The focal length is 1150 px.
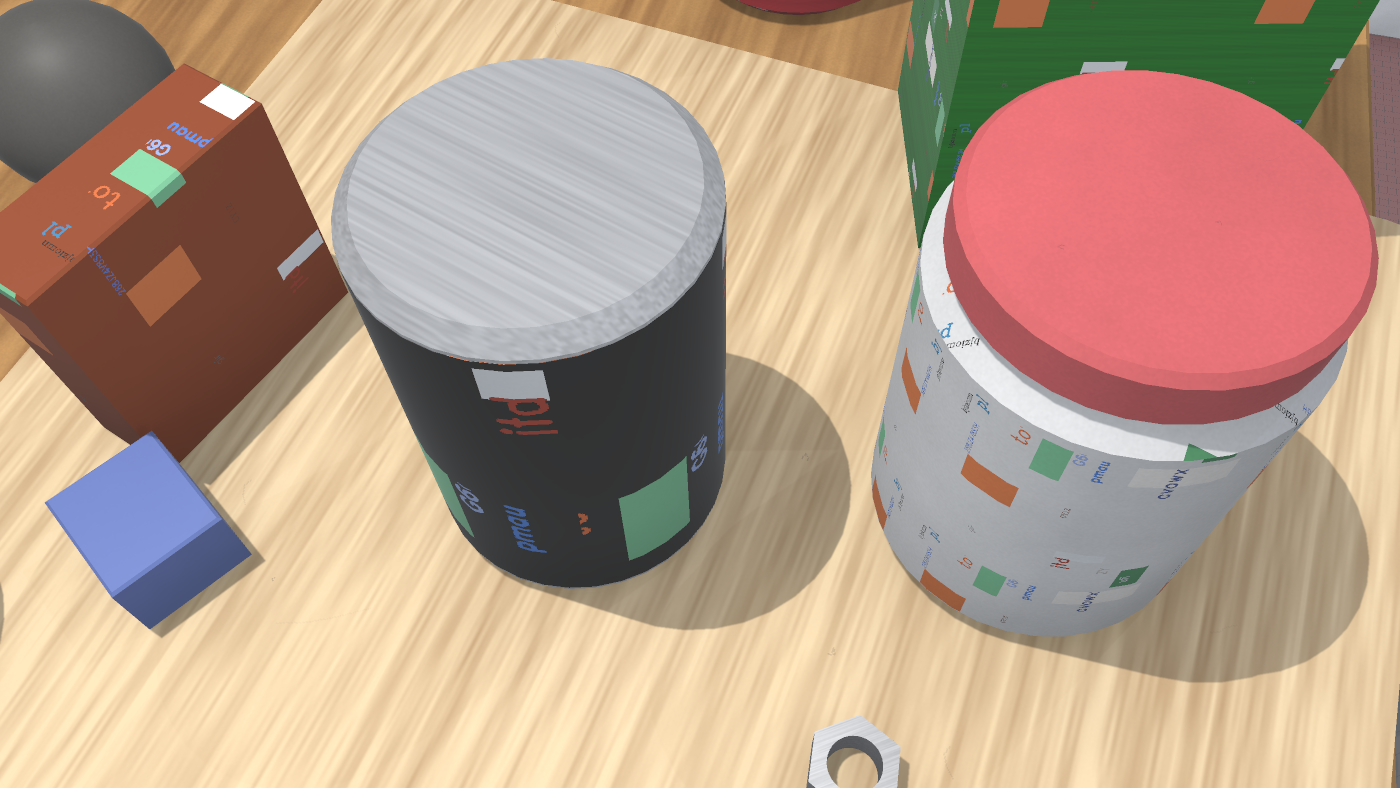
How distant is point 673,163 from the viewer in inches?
8.48

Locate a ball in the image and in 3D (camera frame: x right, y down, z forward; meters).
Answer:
(68, 78), at (-0.173, -0.087, 0.317)

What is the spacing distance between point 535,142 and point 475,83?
0.02m

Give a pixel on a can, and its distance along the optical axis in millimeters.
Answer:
(549,309), 198 millimeters

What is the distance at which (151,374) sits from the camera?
0.28m

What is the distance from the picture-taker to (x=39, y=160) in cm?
32.5

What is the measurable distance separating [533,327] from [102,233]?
4.70 inches

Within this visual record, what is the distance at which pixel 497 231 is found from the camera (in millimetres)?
208

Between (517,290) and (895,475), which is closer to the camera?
(517,290)

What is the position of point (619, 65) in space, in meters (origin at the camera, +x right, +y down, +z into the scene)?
(-0.027, -0.110, 0.387)

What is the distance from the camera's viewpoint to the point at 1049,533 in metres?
0.23

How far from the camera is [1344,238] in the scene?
0.20 metres

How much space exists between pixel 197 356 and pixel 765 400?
14.9 cm

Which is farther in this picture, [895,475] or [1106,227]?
[895,475]

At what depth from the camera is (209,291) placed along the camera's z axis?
288 mm

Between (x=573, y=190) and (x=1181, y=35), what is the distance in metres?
0.16

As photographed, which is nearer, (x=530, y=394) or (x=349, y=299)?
(x=530, y=394)

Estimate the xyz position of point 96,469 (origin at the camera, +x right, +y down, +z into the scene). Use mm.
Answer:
(-148, 19, 283)

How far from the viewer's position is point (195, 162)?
265 mm
